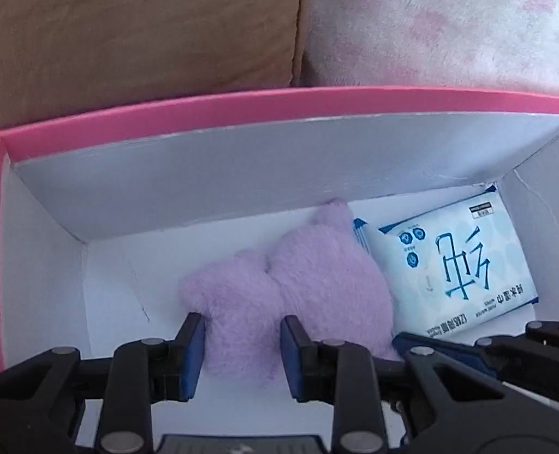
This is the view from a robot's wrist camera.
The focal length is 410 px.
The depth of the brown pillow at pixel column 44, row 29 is 8.7cm.
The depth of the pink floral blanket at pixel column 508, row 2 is 12.7cm.
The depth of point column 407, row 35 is 15.0cm.
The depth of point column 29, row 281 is 11.8cm.
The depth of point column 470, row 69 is 15.9cm.
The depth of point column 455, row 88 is 14.0cm.
